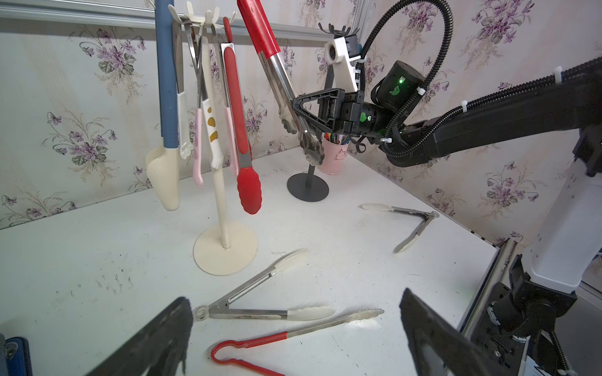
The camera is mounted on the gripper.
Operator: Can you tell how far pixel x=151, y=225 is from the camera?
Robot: That's 50.4cm.
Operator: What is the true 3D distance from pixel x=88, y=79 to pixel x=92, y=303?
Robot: Somewhere around 41.4cm.
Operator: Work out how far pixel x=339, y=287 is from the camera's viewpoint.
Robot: The camera is 46.1cm from pixel x=339, y=287.
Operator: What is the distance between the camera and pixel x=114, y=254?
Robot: 43.6cm from the camera.
